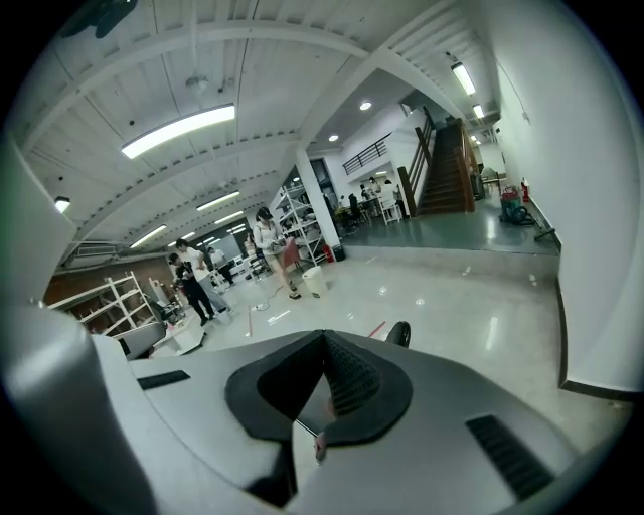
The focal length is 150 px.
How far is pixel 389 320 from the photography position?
1.326 metres

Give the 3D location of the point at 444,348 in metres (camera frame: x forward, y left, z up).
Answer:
(0.830, -0.858, -0.671)

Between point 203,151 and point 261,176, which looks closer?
point 203,151

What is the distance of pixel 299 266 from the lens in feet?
13.167

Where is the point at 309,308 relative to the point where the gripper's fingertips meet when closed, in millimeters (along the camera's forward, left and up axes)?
(1945, 215, -680)

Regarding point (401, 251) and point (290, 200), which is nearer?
point (401, 251)

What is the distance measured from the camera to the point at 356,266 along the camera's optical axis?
2784 millimetres

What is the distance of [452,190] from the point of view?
2798 mm

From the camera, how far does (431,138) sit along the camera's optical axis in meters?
3.781

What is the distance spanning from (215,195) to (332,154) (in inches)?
178.52

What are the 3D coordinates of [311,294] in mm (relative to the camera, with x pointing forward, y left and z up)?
(2433, 227, -628)

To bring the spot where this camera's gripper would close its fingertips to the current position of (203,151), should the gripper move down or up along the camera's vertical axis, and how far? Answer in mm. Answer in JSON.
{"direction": "up", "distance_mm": 1803}

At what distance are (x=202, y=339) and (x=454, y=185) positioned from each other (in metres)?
6.216

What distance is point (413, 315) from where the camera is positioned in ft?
4.114

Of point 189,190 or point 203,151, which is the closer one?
point 203,151

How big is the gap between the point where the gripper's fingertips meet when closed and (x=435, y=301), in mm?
1642

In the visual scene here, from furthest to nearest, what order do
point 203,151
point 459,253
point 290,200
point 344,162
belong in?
point 344,162
point 290,200
point 203,151
point 459,253

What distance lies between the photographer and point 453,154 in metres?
3.108

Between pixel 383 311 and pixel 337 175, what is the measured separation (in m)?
5.629

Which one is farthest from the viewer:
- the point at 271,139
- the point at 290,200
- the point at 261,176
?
the point at 261,176

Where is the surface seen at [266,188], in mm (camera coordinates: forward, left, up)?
(4747, 2014, 2292)

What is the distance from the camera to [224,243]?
16.066ft

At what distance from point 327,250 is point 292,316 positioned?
6.155 ft

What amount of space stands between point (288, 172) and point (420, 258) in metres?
3.826

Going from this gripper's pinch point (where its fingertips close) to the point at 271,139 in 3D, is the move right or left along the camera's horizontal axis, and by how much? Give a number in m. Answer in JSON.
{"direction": "left", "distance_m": 1.018}

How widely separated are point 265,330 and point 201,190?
12.143 ft

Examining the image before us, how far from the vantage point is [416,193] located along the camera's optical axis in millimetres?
3572
